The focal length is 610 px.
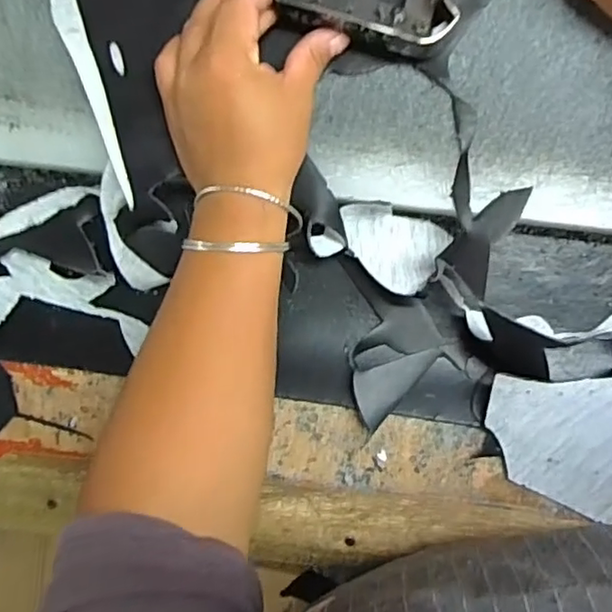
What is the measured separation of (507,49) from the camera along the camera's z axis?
1.231ft

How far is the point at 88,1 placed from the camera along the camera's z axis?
409 mm

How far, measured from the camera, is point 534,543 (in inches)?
10.59

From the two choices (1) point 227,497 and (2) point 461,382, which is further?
(2) point 461,382

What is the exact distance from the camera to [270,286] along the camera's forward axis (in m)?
0.360

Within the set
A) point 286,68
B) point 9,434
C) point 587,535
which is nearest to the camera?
point 587,535

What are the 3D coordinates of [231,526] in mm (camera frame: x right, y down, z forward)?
(-39, 117, 326)

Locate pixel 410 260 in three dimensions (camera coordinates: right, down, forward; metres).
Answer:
(0.071, -0.031, 0.410)

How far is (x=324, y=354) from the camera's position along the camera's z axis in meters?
0.422

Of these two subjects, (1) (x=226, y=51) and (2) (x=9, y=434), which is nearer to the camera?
(1) (x=226, y=51)

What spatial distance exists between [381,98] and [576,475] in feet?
0.907

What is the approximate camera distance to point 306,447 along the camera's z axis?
1.390ft

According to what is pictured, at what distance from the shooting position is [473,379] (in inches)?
16.29

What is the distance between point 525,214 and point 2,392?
37.8 centimetres

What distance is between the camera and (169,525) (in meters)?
0.304

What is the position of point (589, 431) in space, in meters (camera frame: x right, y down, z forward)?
(0.185, 0.082, 0.386)

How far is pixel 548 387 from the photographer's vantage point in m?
0.369

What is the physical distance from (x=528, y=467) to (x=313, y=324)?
0.174m

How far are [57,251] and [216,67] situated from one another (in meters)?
0.196

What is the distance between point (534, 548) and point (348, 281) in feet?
0.721

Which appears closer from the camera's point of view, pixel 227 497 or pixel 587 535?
pixel 587 535

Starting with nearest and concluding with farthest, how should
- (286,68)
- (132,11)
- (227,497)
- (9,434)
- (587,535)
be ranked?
(587,535) → (227,497) → (286,68) → (132,11) → (9,434)
